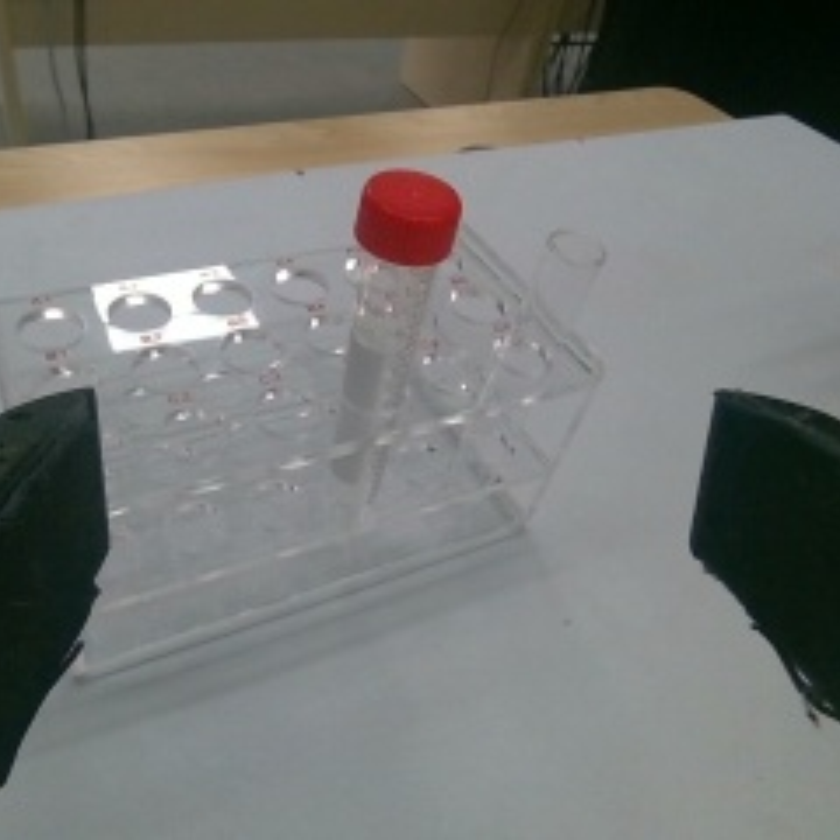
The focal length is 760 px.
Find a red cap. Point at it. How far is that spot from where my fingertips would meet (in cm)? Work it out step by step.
Where the fingertips would meet: at (389, 433), depth ≈ 11.2 cm
Red cap: at (407, 222), depth ≈ 15.0 cm
Forward = object depth - fingertip depth = 15.0 - 11.2 = 3.8 cm
Right of the fingertips ≈ 0.7 cm
Down from the fingertips ≈ -4.1 cm
Distance = √(forward² + right² + down²) = √(3.8² + 0.7² + (-4.1)²) = 5.6 cm
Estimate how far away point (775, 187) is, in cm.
47.4
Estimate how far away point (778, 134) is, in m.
0.536
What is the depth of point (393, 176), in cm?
15.9
